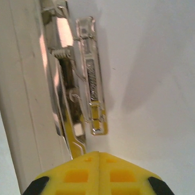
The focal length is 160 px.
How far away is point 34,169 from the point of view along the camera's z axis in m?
0.117

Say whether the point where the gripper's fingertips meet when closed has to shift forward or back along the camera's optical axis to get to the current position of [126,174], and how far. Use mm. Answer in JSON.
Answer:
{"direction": "back", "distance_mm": 22}

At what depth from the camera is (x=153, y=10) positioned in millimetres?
88

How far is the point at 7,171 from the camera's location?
0.120 m

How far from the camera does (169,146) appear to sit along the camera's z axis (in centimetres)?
10.1

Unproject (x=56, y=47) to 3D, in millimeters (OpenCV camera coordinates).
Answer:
(-25, -30, 97)

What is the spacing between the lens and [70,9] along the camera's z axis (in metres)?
0.094

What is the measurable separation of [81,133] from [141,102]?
0.043 metres

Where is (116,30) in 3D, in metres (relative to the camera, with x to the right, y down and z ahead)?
(0.011, -0.039, 0.093)

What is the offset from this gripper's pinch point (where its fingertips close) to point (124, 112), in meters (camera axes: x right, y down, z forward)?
(0.016, -0.027, 0.008)

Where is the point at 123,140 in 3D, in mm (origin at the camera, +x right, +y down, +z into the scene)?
(17, 28, 104)

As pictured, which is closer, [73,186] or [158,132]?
[73,186]

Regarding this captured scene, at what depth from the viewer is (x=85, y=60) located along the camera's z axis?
98 mm

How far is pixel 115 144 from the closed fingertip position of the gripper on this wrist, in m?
0.018

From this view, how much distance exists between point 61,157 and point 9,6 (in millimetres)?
104

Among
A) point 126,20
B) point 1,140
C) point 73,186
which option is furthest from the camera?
point 1,140

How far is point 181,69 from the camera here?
0.092 metres

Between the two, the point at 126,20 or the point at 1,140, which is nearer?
the point at 126,20

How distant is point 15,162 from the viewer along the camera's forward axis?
0.387 ft

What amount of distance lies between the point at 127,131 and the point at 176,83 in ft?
0.136

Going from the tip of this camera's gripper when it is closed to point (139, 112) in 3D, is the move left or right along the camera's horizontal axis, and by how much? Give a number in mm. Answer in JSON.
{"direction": "right", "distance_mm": 25}

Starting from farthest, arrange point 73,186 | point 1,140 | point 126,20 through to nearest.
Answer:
point 1,140 → point 126,20 → point 73,186

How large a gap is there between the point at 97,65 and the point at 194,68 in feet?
0.184

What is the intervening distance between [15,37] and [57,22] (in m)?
0.029

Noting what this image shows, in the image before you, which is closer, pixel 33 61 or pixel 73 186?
pixel 73 186

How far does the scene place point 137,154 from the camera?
0.104 m
